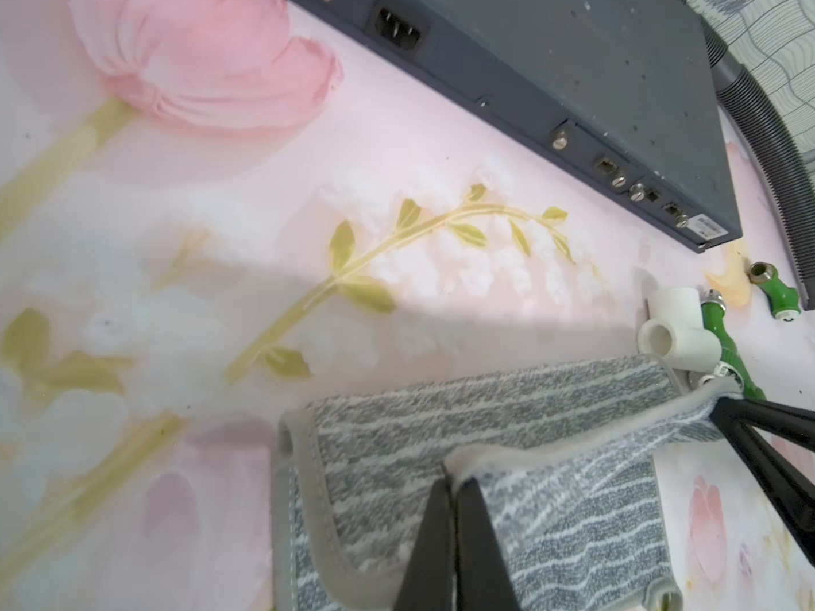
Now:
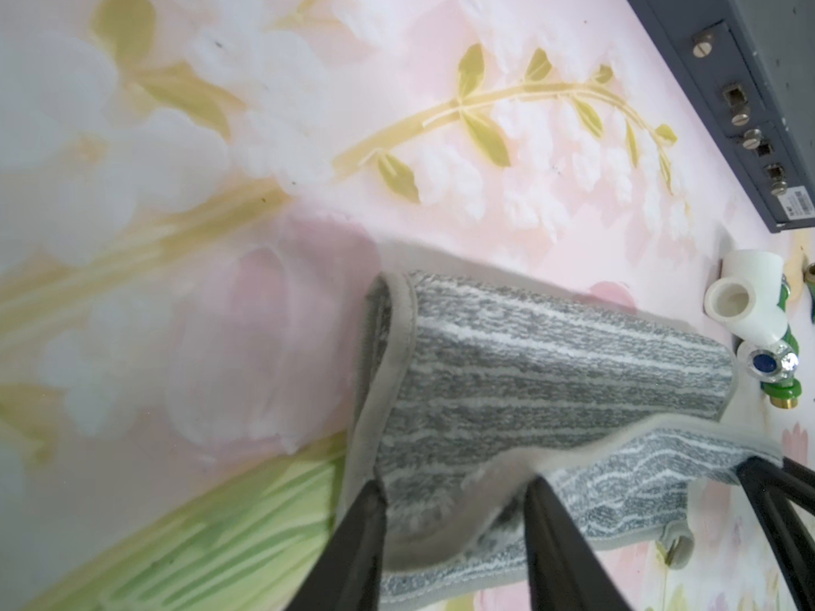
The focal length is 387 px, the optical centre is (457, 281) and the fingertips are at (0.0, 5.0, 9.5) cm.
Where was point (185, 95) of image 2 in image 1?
[81, 375]
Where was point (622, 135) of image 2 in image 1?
[508, 234]
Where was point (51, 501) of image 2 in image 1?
out of view
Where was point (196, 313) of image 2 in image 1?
[113, 551]
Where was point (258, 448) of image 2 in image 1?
out of view
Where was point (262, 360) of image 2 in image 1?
[180, 571]
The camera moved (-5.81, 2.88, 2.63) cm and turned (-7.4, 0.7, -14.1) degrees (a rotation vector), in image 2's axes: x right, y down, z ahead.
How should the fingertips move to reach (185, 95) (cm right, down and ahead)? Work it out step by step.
Match in image 1: (81, 375)
Lens distortion: small, but non-square pixels can throw off triangulation
Estimated depth ≈ 10.7 cm
Right of the camera ≈ -7.5 cm
Down from the camera ≈ -4.8 cm
From the fingertips = (right, down, depth) - fingertips = (-7.5, -4.8, 10.7) - (0.0, 5.0, 9.5) = (-7.5, -9.8, 1.2) cm
Between the fingers? no
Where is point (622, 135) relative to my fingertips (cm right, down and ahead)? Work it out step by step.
Match in image 1: (508, 234)
Lens distortion: small
With the camera's turn undone = (508, 234) rotated by (7.4, -0.7, 14.1) degrees = (521, 197)
Disparity in x = 521 - 622 = -101 px
Pixels from centre = 521 - 457 = 64 px
Depth = (focal length · move right - pixels from centre · move ahead) / disparity = (387 · (-5.81) - 64 · 2.63) / (-101) = (-2248.47 - 168.32) / (-101) = -2416.79 / (-101) = 23.9 cm
Right of the camera ≈ 10.3 cm
Down from the camera ≈ -8.5 cm
From the fingertips = (right, down, depth) - fingertips = (10.3, -8.5, 23.9) - (0.0, 5.0, 9.5) = (10.3, -13.5, 14.4) cm
Between the fingers? no
